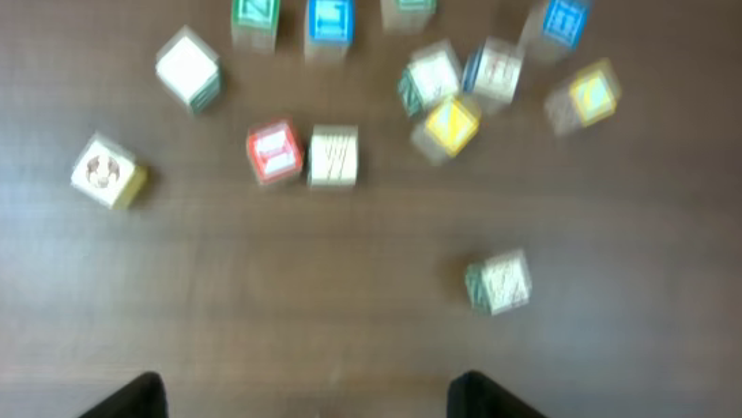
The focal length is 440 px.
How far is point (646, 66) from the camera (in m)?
0.351
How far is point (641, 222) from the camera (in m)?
0.347
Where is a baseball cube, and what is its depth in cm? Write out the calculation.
Pixel: (497, 277)
Endpoints: (468, 294), (529, 274)
Apparent span = sqrt((529 - 468)^2 + (294 - 274)^2) = 64 px
Actual span: about 4.4 cm
Depth = focal length * actual span / apparent span = 440 * 4.4 / 64 = 30.3 cm
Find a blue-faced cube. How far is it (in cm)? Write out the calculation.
Pixel: (552, 33)
Endpoints: (530, 16), (582, 33)
Apparent span = sqrt((582 - 530)^2 + (33 - 16)^2) = 55 px
Actual span: about 3.9 cm
Depth = focal length * actual span / apparent span = 440 * 3.9 / 55 = 31.2 cm
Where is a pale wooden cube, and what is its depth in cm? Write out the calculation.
Pixel: (334, 155)
Endpoints: (309, 155), (357, 155)
Apparent span = 357 - 309 = 48 px
Actual span: about 3.2 cm
Depth = focal length * actual span / apparent span = 440 * 3.2 / 48 = 29.3 cm
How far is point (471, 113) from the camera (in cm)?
30.0
